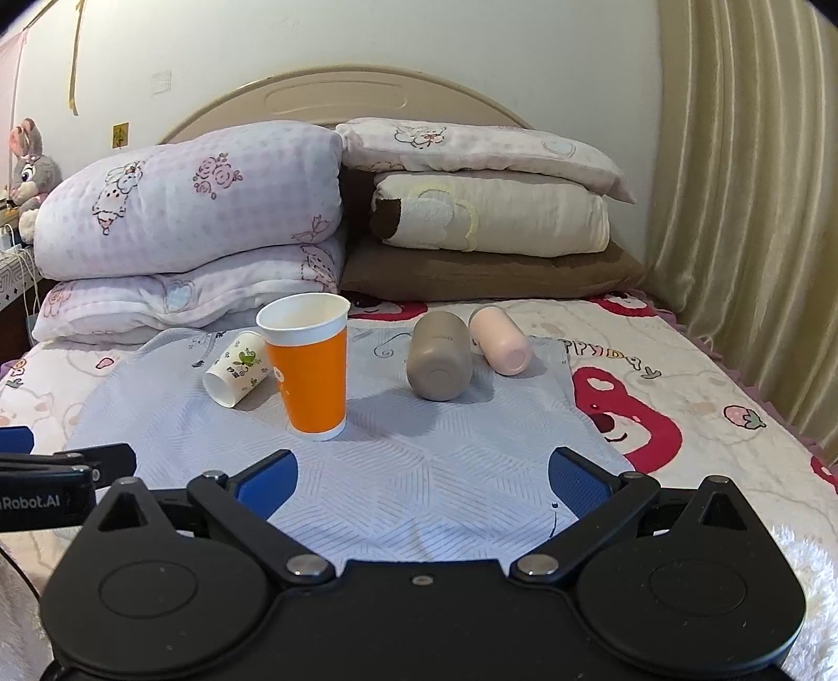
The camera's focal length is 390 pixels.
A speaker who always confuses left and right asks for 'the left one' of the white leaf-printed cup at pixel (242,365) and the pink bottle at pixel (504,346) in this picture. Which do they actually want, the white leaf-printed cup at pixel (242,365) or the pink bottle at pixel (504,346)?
the pink bottle
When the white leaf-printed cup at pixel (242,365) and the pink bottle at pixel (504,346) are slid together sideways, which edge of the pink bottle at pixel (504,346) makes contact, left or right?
left
